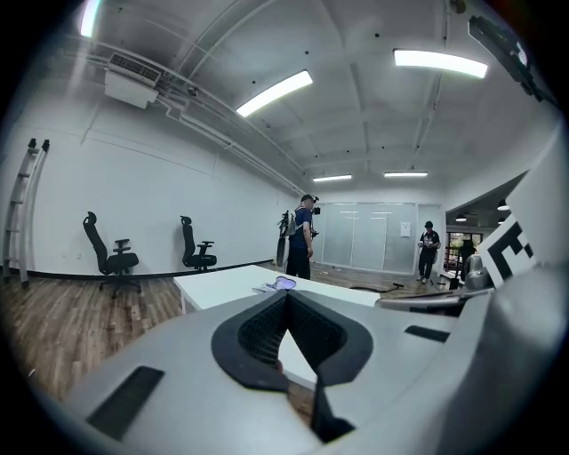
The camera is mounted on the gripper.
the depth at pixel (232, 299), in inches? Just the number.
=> 18.1
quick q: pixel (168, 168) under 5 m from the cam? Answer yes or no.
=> Yes
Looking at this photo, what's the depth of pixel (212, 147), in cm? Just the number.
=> 249.4
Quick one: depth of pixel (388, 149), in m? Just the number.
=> 2.905
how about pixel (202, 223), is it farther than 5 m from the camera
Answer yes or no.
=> No
